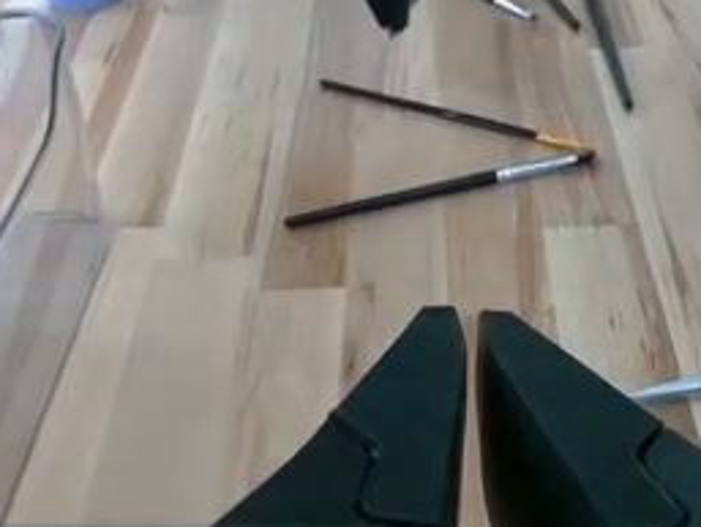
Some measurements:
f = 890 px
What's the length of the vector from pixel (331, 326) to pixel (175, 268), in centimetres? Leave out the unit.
8.2
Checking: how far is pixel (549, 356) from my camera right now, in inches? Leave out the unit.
3.5
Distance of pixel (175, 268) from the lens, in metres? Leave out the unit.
0.406
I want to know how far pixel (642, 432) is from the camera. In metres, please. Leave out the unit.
0.073
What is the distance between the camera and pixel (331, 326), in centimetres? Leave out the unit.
37.2
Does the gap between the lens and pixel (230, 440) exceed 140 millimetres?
Yes.
